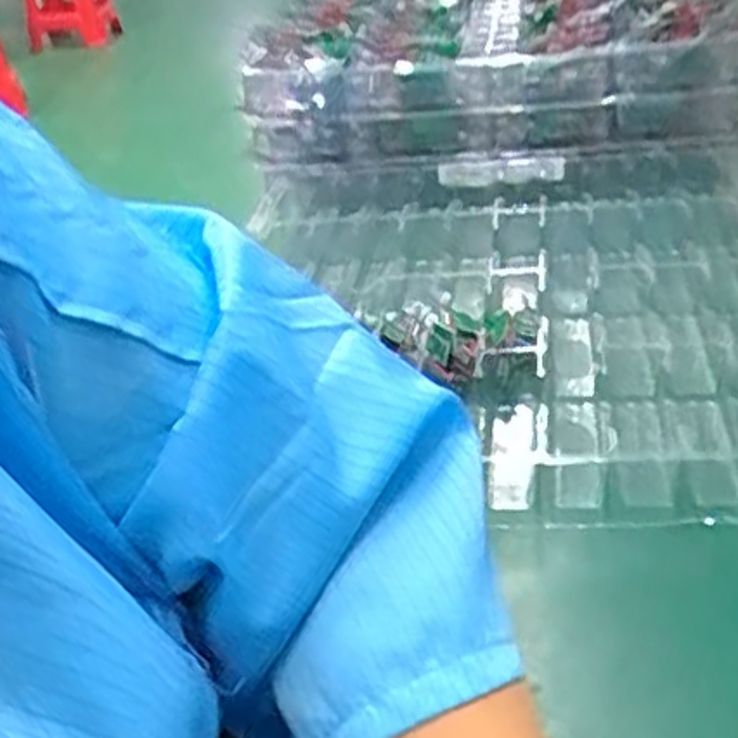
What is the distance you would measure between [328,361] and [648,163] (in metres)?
0.525

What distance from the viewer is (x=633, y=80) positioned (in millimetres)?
754

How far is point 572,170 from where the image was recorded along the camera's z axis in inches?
29.58

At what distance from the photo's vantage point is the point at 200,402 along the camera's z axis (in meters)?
0.269

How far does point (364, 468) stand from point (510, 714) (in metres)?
0.080

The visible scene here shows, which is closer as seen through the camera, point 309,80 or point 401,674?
point 401,674

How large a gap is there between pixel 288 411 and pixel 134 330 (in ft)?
0.157

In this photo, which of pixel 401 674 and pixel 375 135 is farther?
pixel 375 135

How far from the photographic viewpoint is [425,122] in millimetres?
793

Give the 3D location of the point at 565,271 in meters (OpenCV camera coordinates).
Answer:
(0.136, -0.067, 0.672)

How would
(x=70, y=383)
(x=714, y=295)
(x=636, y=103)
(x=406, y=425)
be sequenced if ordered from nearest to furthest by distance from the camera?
1. (x=70, y=383)
2. (x=406, y=425)
3. (x=714, y=295)
4. (x=636, y=103)

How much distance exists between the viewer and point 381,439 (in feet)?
0.950

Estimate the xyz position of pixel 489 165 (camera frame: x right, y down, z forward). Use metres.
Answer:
(0.094, -0.158, 0.766)

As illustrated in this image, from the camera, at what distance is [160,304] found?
0.276 m

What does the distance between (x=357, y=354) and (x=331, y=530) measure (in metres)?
0.061

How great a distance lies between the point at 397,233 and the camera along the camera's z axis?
70.0cm

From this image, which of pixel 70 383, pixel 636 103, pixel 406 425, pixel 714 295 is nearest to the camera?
pixel 70 383

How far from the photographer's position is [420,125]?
79.4 centimetres

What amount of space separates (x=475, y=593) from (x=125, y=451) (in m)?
0.107

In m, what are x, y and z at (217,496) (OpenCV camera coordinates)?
(-0.041, 0.035, 0.265)

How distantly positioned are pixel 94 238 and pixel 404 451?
0.348 feet

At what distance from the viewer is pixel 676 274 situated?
59.8cm

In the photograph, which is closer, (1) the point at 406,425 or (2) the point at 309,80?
(1) the point at 406,425
